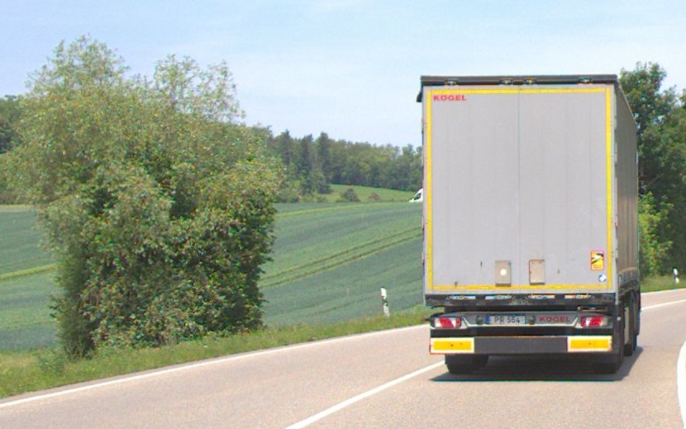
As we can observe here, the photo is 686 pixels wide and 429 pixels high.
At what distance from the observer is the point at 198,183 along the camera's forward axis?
76.9 m

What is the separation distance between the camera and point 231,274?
76.6 metres

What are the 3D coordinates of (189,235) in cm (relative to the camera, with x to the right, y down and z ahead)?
(-412, 57, 7683)

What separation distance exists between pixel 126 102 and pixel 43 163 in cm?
495

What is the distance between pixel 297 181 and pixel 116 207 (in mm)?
4973

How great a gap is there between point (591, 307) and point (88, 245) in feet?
123

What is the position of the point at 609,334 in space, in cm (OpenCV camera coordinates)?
(341, 152, 3608)

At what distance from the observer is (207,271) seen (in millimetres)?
76711

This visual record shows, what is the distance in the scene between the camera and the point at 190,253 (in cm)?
7770

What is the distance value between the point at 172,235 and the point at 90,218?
2306mm

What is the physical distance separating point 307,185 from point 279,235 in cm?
165

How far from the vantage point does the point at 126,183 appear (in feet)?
251

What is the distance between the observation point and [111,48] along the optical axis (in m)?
78.7

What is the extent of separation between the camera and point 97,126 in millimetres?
77493

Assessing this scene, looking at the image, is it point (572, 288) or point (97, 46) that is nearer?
point (572, 288)

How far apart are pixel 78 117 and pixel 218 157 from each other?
157 inches

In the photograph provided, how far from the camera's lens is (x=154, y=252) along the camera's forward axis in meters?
75.7

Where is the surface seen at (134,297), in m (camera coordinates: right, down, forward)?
(-5.58, 2.23, 76.25)

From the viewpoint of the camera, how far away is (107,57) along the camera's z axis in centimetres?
7889

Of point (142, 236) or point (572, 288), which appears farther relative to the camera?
point (142, 236)

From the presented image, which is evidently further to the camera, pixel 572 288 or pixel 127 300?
pixel 127 300
